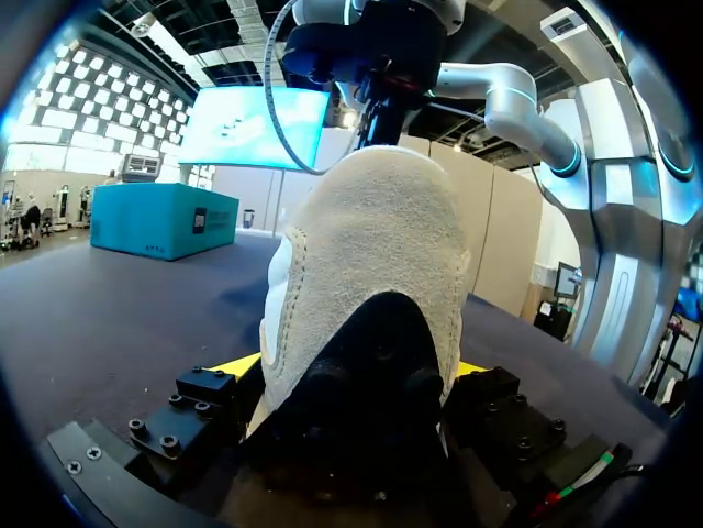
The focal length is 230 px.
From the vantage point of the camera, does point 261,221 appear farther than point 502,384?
Yes

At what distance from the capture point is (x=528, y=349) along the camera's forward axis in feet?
0.71

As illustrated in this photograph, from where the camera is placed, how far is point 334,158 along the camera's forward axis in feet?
7.05

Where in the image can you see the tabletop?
[111, 319]

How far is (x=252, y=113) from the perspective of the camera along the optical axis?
4.141 feet

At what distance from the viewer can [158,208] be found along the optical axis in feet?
0.98

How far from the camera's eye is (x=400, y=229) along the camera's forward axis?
66 millimetres

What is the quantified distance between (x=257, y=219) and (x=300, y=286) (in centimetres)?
239.2

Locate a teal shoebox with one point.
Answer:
(159,220)

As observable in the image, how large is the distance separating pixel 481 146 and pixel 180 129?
648.6cm

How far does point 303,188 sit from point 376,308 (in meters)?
2.29

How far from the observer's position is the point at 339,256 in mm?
67

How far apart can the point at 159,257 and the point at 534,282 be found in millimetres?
3241

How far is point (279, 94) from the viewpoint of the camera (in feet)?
4.14

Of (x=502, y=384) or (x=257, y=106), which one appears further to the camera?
(x=257, y=106)

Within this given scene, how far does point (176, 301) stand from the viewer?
19.4 centimetres

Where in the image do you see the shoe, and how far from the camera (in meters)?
(374, 243), 0.066 meters

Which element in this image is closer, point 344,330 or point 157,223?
point 344,330

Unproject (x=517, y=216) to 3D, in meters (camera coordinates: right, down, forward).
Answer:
(1.925, -0.607, 2.105)

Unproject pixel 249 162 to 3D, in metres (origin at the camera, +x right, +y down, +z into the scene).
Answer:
(-0.668, -0.716, 1.338)
